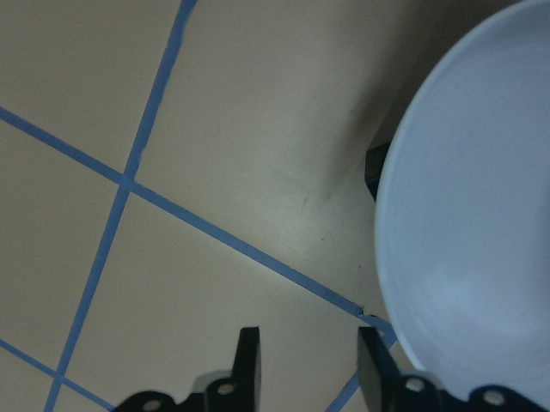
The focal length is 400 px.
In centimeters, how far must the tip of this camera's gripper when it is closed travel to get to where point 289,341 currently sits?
17.6

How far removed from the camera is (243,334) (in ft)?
0.493

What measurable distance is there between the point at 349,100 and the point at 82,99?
0.647 ft

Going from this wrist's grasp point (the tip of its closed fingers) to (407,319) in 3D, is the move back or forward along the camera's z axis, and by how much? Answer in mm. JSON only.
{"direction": "forward", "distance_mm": 36}

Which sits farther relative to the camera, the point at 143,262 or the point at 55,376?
the point at 55,376

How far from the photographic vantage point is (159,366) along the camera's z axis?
368mm

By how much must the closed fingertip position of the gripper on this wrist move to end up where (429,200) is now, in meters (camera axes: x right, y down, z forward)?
(0.066, -0.061, 0.045)

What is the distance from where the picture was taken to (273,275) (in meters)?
0.311

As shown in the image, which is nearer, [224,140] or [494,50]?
[494,50]

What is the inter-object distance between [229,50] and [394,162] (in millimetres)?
154

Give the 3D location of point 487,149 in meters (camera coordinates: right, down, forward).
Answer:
(0.109, -0.030, 0.206)

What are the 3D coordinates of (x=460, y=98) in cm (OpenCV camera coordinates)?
(8.6, -5.1, 18.7)

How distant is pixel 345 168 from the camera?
273 mm

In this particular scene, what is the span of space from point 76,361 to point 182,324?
0.132 meters

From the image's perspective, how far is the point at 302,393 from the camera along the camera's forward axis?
1.123 feet

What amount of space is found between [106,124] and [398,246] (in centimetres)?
23.1

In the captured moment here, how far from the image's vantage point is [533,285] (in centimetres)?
22.7

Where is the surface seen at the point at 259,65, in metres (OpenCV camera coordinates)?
(-0.011, -0.094, 0.263)

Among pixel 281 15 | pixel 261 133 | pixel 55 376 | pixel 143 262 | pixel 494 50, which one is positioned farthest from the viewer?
pixel 55 376

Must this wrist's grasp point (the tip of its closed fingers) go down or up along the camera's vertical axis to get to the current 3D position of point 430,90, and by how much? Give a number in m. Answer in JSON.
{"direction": "up", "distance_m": 0.108}

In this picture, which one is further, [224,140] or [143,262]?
[143,262]

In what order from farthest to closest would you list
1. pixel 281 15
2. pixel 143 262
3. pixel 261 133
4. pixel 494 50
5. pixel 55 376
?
pixel 55 376
pixel 143 262
pixel 261 133
pixel 281 15
pixel 494 50

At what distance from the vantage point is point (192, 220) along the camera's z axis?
31.1cm

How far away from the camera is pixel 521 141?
20.7 centimetres

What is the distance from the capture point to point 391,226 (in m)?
0.191

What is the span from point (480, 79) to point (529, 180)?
0.068 metres

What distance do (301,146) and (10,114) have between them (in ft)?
0.769
